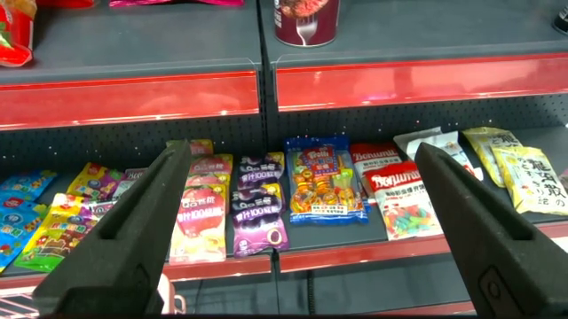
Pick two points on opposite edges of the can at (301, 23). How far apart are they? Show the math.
Actual span ≈ 6.1 cm
Endpoints: (275, 23), (337, 23)
Apparent span = 337 − 275 = 62 px
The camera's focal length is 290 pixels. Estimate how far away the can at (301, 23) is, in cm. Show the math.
Distance = focal length × actual span / apparent span = 290 × 6.1 / 62 = 28.5 cm
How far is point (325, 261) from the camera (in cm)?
58.5
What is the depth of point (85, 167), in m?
0.69
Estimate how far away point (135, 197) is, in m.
0.09
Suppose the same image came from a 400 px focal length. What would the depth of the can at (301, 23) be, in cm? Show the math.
Distance = focal length × actual span / apparent span = 400 × 6.1 / 62 = 39.4 cm
